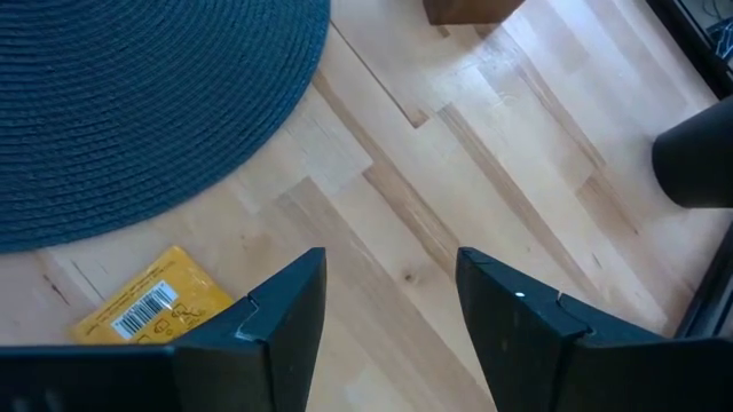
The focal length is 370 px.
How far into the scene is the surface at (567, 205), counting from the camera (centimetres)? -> That's 31.1 centimeters.
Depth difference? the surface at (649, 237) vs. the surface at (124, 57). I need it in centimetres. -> My estimate is 12.1 centimeters.
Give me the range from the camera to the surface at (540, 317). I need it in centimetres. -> That's 6.7 centimeters.
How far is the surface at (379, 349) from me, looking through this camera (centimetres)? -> Around 23.1 centimeters.
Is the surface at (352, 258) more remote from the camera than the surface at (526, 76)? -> No
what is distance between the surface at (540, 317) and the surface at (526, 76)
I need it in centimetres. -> Roughly 31.3 centimeters.
